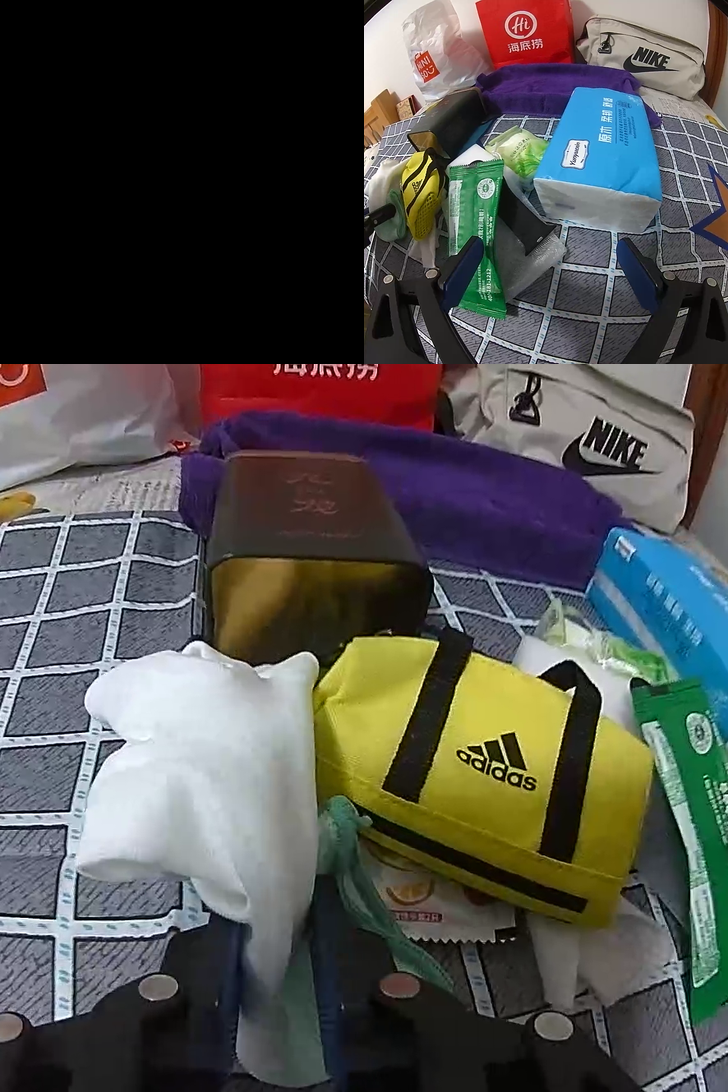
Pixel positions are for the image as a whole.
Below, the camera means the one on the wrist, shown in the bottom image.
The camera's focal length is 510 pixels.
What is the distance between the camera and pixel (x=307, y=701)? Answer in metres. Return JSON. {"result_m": 0.128}
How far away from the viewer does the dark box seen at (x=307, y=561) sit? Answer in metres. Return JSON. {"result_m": 0.162}
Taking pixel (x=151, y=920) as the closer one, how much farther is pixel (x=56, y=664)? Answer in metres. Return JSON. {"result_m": 0.064}
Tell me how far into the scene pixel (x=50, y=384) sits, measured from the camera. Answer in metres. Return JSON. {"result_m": 0.257}
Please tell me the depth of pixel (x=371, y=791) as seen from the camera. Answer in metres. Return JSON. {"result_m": 0.137}
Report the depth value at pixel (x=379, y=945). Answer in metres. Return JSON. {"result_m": 0.092}
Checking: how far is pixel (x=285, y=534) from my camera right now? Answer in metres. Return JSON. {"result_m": 0.168}
